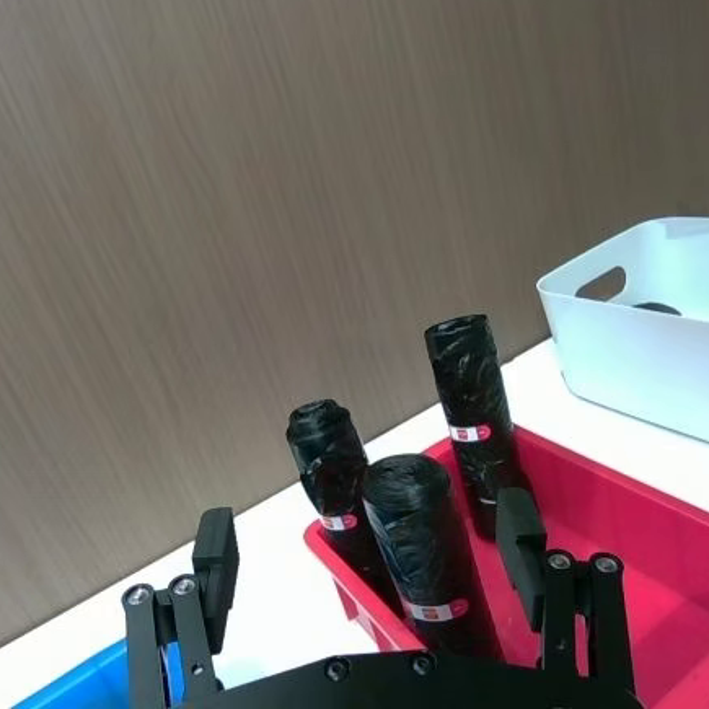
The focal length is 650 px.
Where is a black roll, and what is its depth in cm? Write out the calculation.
Pixel: (408, 493)
Endpoints: (391, 573), (469, 550)
Span in the image = sqrt((469 - 391)^2 + (573 - 550)^2) = 81 px
True span ≈ 3.9 cm
Depth = focal length * true span / span in the image = 650 * 3.9 / 81 = 31.3 cm
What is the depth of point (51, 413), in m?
0.504
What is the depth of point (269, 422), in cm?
59.1
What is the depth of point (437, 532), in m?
0.294
